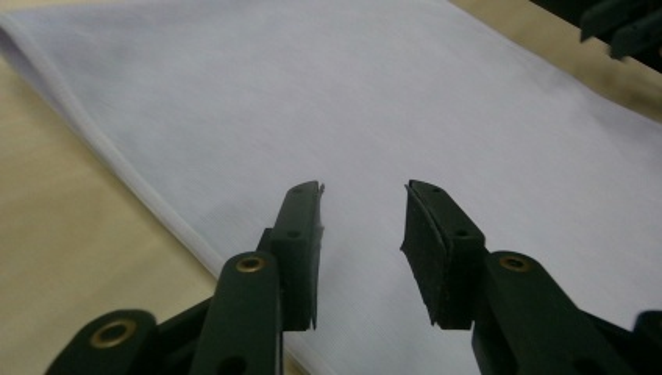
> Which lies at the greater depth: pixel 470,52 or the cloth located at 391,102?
pixel 470,52
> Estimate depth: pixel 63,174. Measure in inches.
6.1 inches
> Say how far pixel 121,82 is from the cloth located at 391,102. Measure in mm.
175 millimeters
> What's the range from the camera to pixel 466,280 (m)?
0.074 meters
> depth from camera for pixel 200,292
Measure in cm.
14.2 centimeters
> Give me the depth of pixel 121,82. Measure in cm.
19.7 centimeters
